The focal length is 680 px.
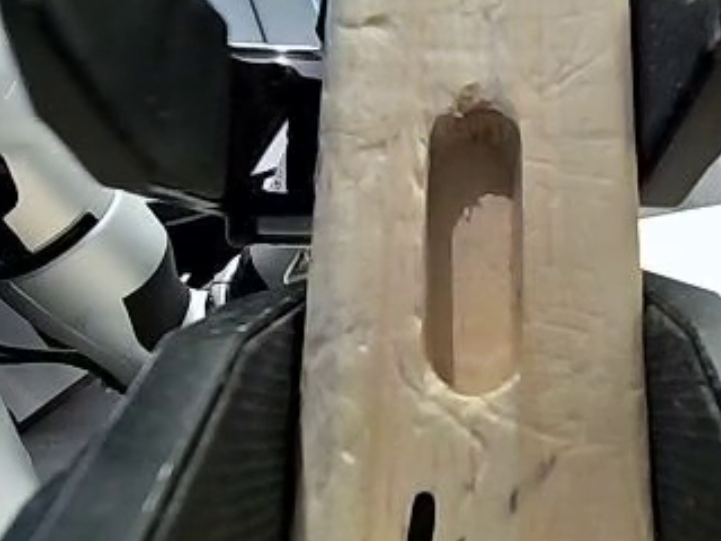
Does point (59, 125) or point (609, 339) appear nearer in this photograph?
point (609, 339)

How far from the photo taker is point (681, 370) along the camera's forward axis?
0.220ft

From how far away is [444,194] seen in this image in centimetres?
8.3

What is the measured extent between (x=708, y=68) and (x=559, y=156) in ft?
0.066

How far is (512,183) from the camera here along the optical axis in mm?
82

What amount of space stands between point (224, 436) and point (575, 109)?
0.053 m

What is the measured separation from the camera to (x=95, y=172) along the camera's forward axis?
0.110m

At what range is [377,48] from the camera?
0.275 ft

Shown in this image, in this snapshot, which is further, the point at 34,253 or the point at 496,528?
the point at 34,253

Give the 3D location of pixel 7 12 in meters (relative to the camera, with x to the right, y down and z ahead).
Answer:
(-0.041, -0.031, 0.088)

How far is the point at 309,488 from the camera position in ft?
0.255

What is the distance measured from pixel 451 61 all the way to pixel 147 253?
0.904ft

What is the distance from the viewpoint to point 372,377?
0.256ft

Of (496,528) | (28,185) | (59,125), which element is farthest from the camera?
(28,185)

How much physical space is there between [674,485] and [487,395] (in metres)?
0.022

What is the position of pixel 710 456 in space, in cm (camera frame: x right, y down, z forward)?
(3.2, 1.7, 5.9)

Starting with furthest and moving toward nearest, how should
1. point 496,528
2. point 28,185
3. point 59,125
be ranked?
point 28,185 → point 59,125 → point 496,528

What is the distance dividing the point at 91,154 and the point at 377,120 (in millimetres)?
47

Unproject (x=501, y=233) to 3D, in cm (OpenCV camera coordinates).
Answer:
(1.7, -0.5, 8.2)

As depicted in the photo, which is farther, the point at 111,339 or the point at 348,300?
the point at 111,339

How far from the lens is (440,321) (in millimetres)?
81

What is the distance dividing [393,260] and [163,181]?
4.6cm

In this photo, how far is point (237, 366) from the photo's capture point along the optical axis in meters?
0.071
